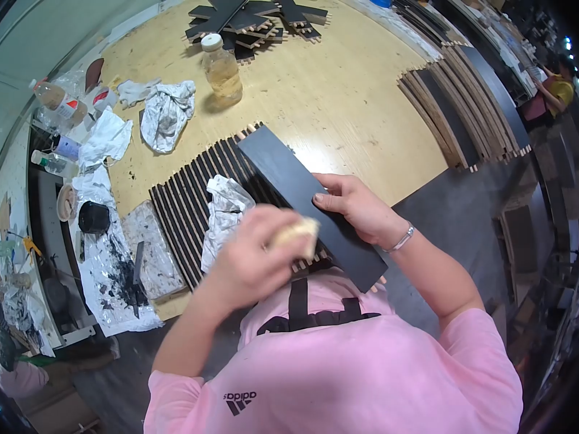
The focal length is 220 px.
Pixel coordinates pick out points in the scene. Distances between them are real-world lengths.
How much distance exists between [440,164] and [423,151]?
64 millimetres

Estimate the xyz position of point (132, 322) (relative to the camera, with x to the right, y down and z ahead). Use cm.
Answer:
(-42.1, 29.6, 44.6)

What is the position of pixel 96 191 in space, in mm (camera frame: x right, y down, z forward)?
(-569, -73, 473)

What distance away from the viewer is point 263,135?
31.4 centimetres

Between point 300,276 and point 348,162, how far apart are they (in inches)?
10.79

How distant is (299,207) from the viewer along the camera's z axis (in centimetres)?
30.2

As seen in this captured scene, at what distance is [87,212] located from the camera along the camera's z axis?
1.382 feet

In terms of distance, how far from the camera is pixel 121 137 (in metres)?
0.475

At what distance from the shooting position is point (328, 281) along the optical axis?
1.332ft

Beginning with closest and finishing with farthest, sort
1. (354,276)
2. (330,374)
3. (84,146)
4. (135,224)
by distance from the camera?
(330,374) < (354,276) < (135,224) < (84,146)

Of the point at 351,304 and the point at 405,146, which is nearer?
the point at 351,304

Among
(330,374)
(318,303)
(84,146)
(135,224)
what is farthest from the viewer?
(84,146)

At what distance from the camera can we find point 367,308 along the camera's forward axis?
0.348 m

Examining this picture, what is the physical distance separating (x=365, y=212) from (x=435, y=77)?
0.523 meters

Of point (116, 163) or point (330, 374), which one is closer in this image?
point (330, 374)

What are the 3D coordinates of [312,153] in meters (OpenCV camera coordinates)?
(0.053, -0.145, 0.490)

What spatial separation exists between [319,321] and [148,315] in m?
0.440

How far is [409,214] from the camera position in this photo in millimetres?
1372

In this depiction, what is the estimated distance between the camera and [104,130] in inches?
18.11

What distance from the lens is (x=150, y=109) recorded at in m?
0.435

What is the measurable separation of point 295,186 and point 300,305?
0.632 feet

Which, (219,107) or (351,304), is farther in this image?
(219,107)

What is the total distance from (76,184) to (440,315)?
96.5 centimetres
